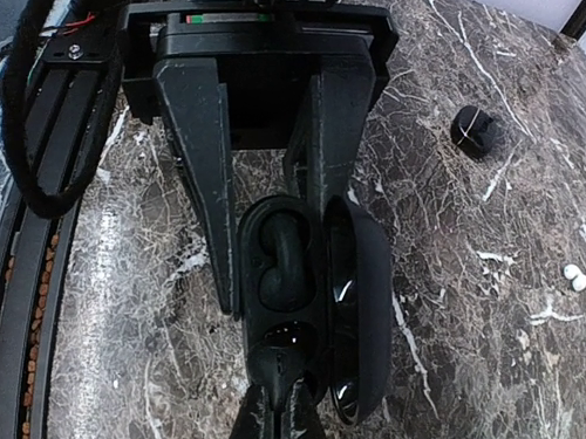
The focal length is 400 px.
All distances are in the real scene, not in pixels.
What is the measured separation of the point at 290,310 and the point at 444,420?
195 mm

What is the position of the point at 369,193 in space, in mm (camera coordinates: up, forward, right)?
(19, 302, 58)

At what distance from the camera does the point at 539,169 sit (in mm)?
361

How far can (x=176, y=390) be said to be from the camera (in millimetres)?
212

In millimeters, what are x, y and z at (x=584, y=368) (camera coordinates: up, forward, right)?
(-130, 267, 250)

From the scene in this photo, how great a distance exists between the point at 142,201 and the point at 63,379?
129 mm

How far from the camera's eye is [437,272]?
28.2 centimetres

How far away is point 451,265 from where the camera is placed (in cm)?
28.7

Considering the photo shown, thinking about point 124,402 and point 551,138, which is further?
point 551,138

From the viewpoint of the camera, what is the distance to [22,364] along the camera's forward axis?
0.196 metres

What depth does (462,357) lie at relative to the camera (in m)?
0.255

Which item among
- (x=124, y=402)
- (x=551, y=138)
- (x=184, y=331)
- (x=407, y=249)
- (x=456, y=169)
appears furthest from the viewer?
(x=551, y=138)

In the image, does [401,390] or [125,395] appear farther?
[401,390]

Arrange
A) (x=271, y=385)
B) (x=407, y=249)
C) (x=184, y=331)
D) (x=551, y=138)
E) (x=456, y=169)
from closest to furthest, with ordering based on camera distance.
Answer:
(x=271, y=385)
(x=184, y=331)
(x=407, y=249)
(x=456, y=169)
(x=551, y=138)

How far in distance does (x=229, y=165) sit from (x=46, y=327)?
0.184m

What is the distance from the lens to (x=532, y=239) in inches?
12.46

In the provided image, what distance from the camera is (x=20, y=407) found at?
18.5 centimetres

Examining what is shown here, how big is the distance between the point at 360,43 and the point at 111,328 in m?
0.205

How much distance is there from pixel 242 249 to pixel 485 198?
28.6 centimetres

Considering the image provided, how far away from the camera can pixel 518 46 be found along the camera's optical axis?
1.570ft

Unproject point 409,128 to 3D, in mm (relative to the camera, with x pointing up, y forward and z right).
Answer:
(81, 344, 105)

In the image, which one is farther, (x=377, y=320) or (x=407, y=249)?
(x=407, y=249)
